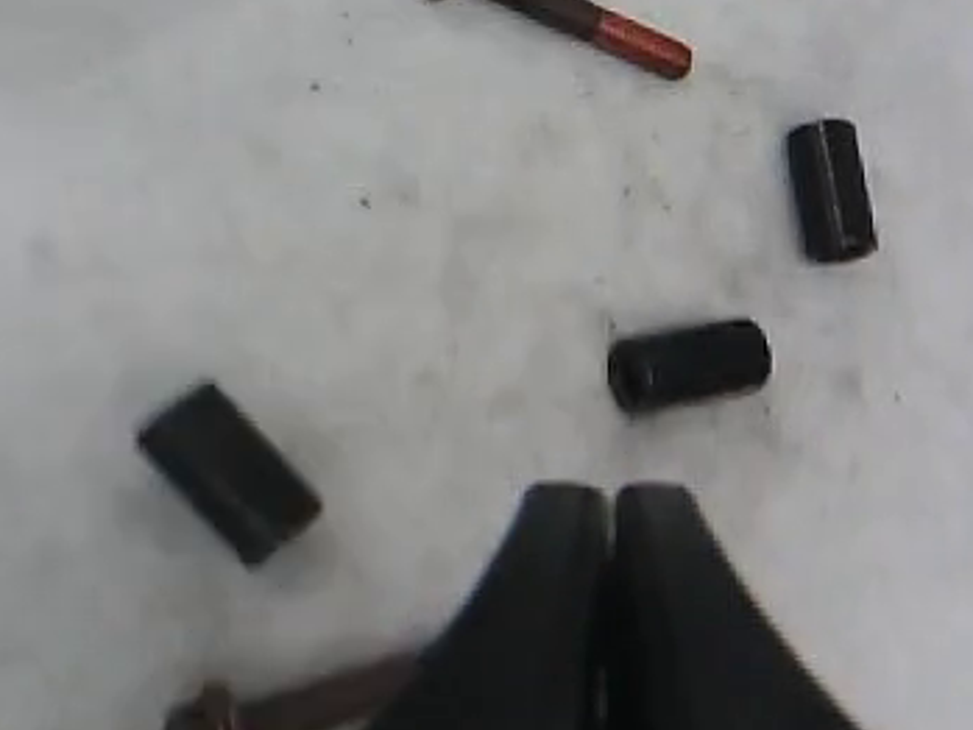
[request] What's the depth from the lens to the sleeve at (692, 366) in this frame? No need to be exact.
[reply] 30 centimeters.
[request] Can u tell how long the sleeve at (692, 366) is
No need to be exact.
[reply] 4 centimeters.
